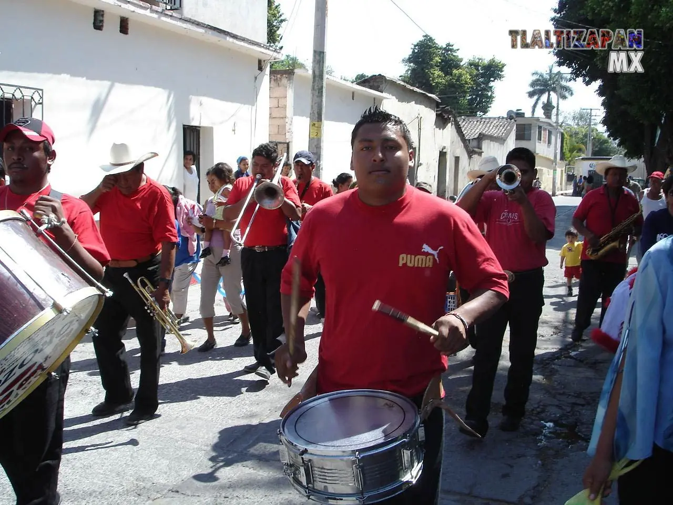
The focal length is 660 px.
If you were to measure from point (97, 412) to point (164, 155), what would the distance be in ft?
26.6

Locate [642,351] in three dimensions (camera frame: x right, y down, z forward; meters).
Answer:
(0.97, 0.31, 2.08)

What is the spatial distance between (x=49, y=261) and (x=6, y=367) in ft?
1.59

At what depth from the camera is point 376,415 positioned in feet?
7.80

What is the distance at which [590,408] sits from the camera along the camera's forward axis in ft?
17.4

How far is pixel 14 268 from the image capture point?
2527mm

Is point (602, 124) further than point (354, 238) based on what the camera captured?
Yes

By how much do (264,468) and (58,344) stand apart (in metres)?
1.91

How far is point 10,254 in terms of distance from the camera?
2549mm

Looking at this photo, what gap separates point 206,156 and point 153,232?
923 cm

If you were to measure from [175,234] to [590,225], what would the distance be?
4.66 metres

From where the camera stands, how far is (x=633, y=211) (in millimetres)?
7242

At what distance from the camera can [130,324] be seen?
7914 millimetres

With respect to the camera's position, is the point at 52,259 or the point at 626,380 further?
the point at 52,259

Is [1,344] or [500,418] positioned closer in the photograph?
[1,344]

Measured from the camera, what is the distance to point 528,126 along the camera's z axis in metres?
66.6

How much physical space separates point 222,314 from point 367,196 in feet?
20.9

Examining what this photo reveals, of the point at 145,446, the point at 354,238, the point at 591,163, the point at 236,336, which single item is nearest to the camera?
the point at 354,238

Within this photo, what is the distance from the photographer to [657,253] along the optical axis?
6.92 ft

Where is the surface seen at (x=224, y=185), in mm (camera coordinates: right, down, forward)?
(-1314, -778, 7684)

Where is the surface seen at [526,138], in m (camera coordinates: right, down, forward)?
(19.40, -11.62, 67.00)

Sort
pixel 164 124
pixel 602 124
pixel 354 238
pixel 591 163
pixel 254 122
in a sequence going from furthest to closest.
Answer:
pixel 591 163
pixel 602 124
pixel 254 122
pixel 164 124
pixel 354 238

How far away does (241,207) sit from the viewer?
5965mm
